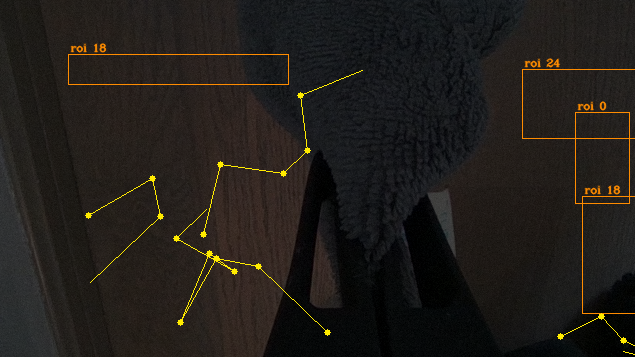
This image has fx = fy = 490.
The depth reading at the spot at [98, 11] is 16.9 inches.
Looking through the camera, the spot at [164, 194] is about 19.5 inches away.
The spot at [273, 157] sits 18.9 inches from the camera.
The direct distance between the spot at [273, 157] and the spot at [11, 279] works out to 10.1 inches.
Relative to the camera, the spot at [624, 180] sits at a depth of 19.2 inches.
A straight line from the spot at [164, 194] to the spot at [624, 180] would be 18.2 inches long.
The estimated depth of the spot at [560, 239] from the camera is 20.2 inches.
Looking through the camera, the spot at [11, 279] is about 17.0 inches away.
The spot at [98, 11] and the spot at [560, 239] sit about 19.7 inches from each other.
